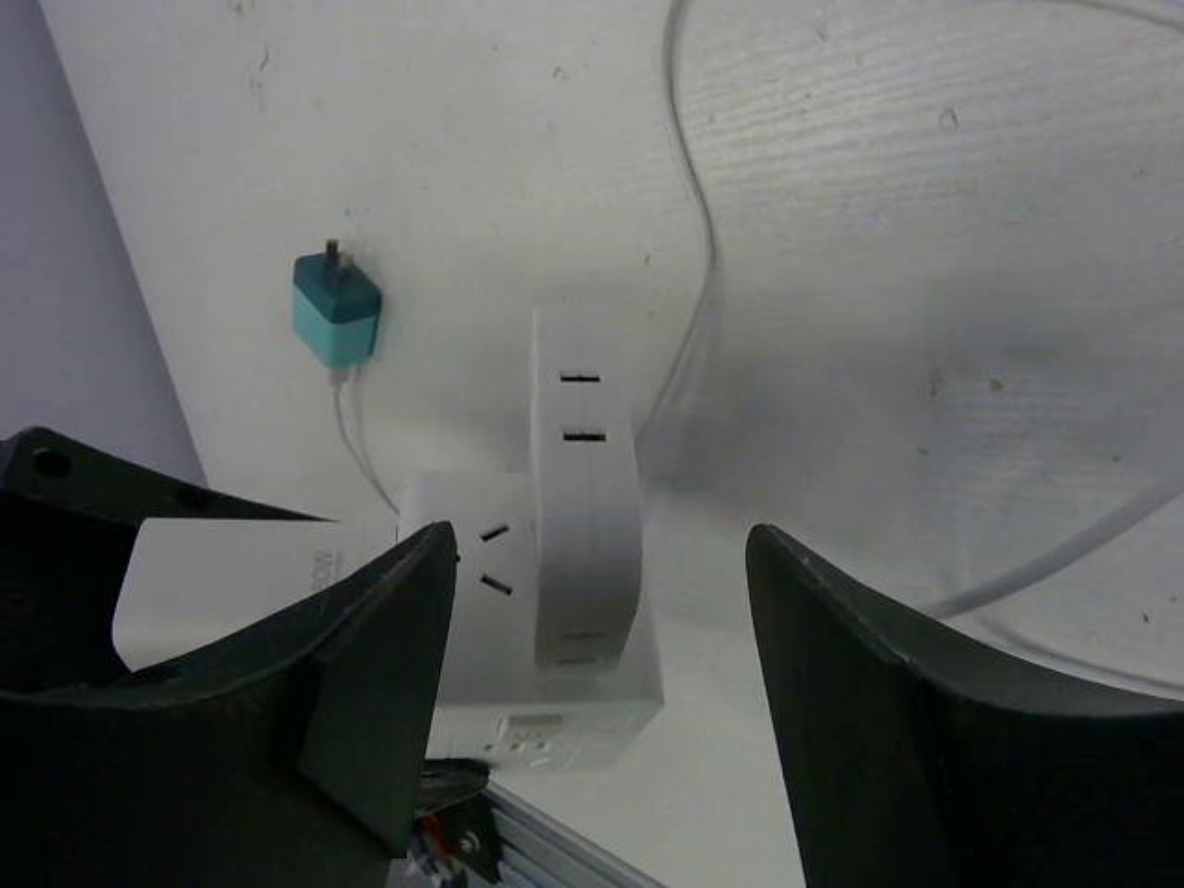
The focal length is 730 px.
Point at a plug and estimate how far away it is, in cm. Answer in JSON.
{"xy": [335, 296], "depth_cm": 34.7}
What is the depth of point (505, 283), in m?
0.296
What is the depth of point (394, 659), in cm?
11.1
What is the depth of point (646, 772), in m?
0.344
